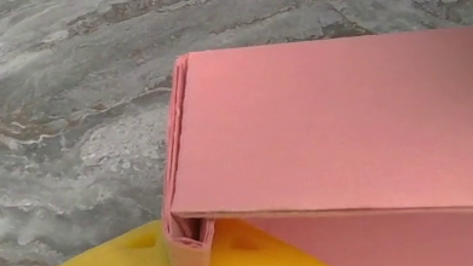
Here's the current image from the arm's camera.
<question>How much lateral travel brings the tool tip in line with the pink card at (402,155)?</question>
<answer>2.9 cm to the right.</answer>
